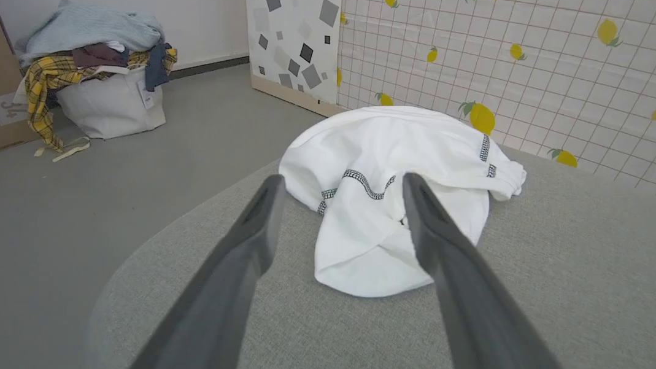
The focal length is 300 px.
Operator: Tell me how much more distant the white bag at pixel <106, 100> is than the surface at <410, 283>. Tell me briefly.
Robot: 813 mm behind.
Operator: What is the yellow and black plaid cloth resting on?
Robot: It is draped over a white bag or soft basket, along with other clothes.
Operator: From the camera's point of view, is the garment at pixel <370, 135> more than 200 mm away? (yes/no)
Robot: yes
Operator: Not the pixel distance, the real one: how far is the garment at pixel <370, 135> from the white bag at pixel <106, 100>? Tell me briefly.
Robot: roughly 1155 mm
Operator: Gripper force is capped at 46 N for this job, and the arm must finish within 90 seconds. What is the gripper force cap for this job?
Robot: 46 N
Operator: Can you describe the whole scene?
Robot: A crumpled white garment with dark patterned trim lies on a grey surface in front of two open gripper fingers. Behind it are a tiled backdrop with yellow lemons and a white panel with grey squares. At the upper left, a pile of clothes sits on a white container on the floor.
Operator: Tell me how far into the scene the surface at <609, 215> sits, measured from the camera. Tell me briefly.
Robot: 323 mm or so.
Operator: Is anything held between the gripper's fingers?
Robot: No, the fingers are open and do not appear to be holding anything.
